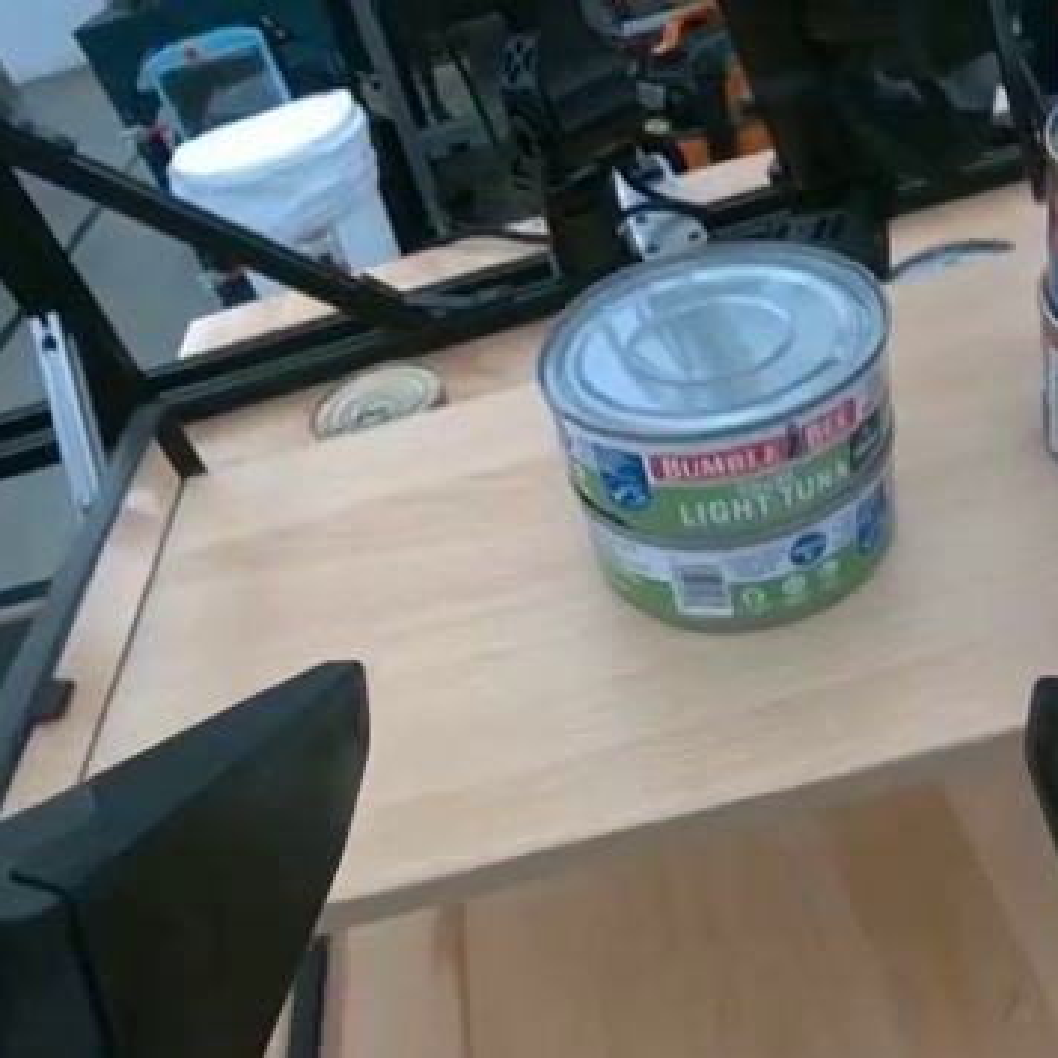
Operator: Could you tell me whether the green-labelled tuna tin near (714, 384) would fit into a gap 1 inch wide? (yes/no)
Robot: no
Operator: What's the camera's distance to the green-labelled tuna tin near (714, 384)? Measure in inches.
Robot: Roughly 8.5 inches from the viewpoint.
